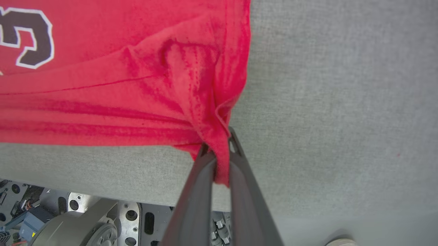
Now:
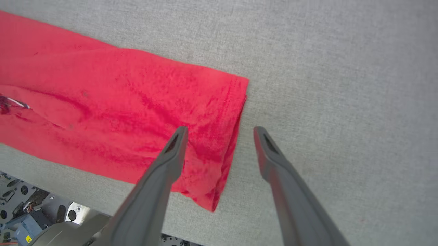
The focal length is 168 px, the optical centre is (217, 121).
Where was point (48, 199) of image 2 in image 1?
[44, 193]
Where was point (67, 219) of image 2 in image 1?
[69, 209]
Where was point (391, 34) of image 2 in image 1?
out of view
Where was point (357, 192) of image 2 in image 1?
[393, 122]
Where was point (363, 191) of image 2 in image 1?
[399, 121]
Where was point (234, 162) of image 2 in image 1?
[242, 107]
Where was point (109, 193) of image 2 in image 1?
[94, 171]
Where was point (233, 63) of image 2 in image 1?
out of view
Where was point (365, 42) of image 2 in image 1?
out of view
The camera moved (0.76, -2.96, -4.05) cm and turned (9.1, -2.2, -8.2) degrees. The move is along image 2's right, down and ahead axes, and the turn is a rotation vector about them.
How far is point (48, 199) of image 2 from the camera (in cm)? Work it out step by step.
Same point in image 1: (44, 193)
Lens distortion: too large to triangulate
Estimated depth ≈ 46.6 cm
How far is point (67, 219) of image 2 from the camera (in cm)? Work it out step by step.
Same point in image 1: (69, 209)
Lens distortion: too large to triangulate
Estimated depth ≈ 45.0 cm
